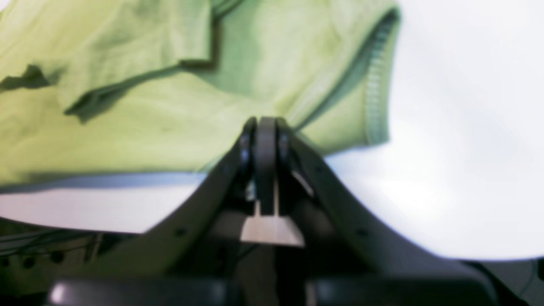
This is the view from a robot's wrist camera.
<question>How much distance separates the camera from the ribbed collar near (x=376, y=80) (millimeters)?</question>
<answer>The z-distance from the camera to the ribbed collar near (x=376, y=80) is 109 millimeters.</answer>
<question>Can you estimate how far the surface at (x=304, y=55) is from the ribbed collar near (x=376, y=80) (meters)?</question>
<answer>The distance separating the ribbed collar near (x=376, y=80) and the surface at (x=304, y=55) is roughly 0.040 meters.</answer>
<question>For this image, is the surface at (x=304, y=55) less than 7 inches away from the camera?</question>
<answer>Yes.</answer>
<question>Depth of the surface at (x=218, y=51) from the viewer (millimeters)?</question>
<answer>The camera sees the surface at (x=218, y=51) at a depth of 141 millimeters.</answer>
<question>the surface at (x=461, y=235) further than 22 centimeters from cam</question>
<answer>No.</answer>
